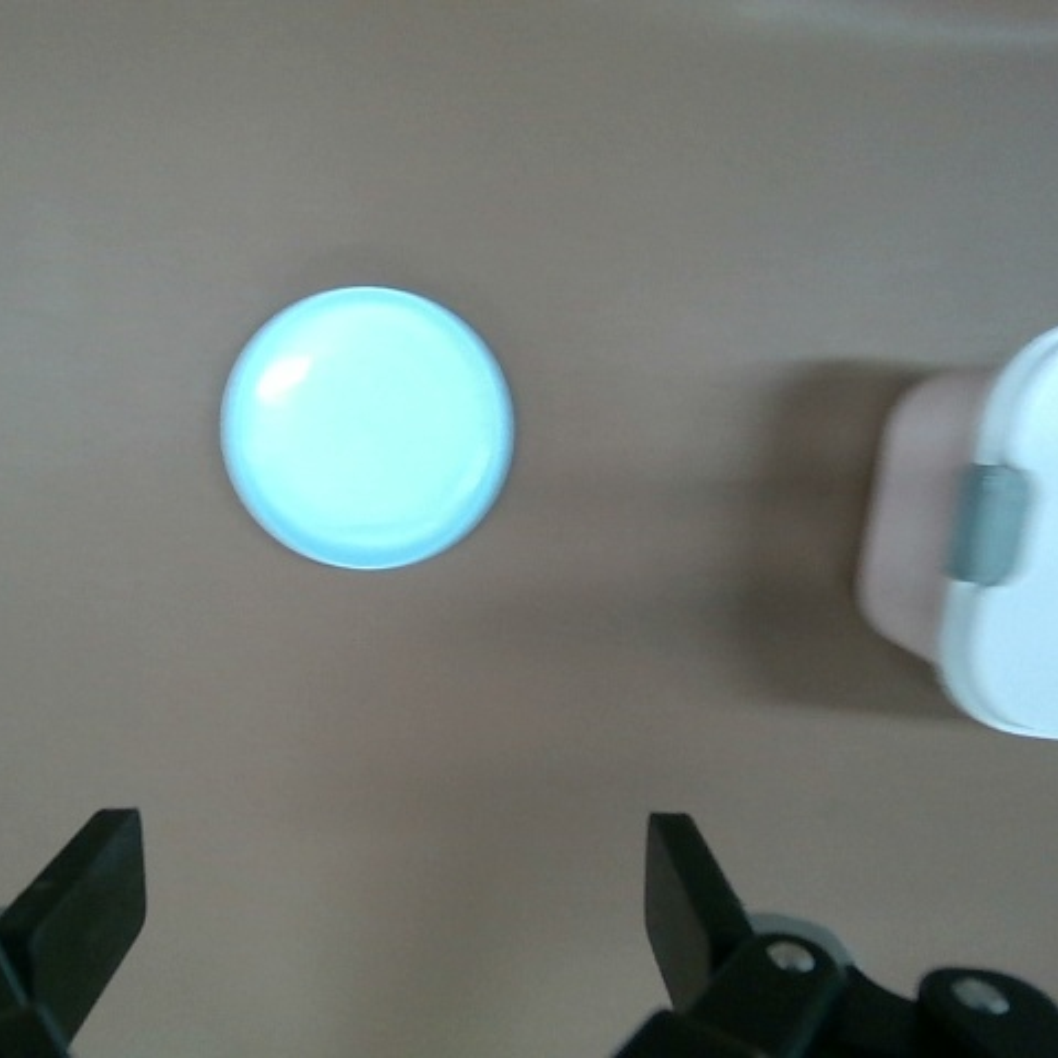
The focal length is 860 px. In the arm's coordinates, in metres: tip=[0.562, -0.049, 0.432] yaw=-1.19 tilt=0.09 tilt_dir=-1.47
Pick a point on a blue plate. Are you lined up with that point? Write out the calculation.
Blue plate: pixel (364, 413)
Spot straight below the gripper: (378, 561)
Error right in the image: about -0.005 m
Error up in the image: about 0.100 m
Image right, in the arm's axes = (cos(yaw), sin(yaw)) = (cos(-1.19), sin(-1.19)) = (0.372, -0.928)
Image up, in the arm's axes = (-sin(yaw), cos(yaw)) = (0.928, 0.372)
Move = error right * image right + error up * image up = -0.005 * (0.372, -0.928) + 0.100 * (0.928, 0.372) = (0.091, 0.042) m
Target = tip + move = (0.562, -0.049) + (0.091, 0.042) = (0.653, -0.007) m
Distance to move = sqrt(0.091^2 + 0.042^2) = 0.100 m
Lined up (within 0.02 m)? 0.100 >= 0.02, so no
